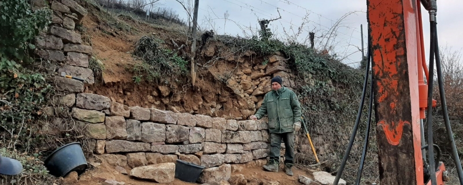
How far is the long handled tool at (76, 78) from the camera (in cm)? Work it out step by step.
Opposite edges: (60, 73), (85, 80)
Real size across the view ≈ 31.2 cm
Size in the image = √((85 - 60)² + (80 - 73)²) = 26 px
Focal length ≈ 300 px
Distance = focal length · real size / size in the image = 300 · 31.2 / 26 = 360.0 cm
